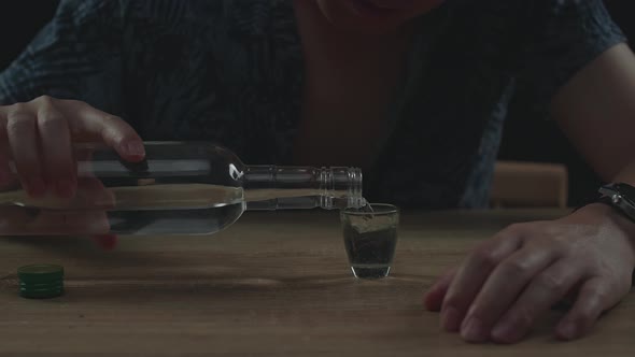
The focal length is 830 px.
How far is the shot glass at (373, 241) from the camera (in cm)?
87.9
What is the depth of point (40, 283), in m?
0.815
